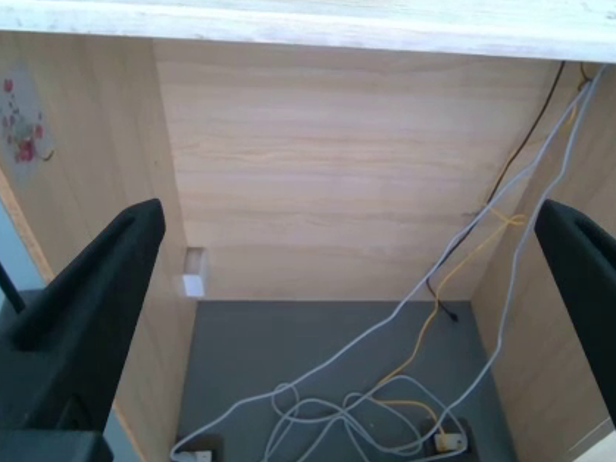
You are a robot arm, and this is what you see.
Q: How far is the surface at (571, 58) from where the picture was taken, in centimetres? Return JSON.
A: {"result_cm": 30.5}
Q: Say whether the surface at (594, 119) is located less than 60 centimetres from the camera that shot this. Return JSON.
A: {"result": false}
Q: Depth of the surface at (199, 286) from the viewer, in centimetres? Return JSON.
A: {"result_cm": 117.4}
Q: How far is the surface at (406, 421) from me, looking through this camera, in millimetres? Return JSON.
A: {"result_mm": 1183}
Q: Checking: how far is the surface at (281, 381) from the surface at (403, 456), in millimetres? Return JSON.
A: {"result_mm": 335}
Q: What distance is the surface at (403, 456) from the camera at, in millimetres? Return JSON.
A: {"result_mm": 1128}
